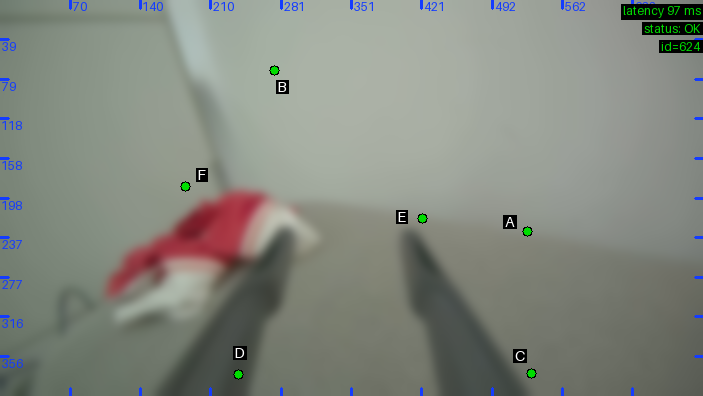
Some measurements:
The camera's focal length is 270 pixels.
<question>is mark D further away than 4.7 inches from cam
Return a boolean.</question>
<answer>false</answer>
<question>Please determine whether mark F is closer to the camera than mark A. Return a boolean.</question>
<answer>false</answer>
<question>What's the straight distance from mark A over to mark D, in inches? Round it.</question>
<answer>Looks like 25 inches.</answer>
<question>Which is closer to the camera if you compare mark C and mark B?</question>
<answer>Mark C, it seems.</answer>
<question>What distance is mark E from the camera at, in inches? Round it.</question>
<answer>About 16 inches from the camera.</answer>
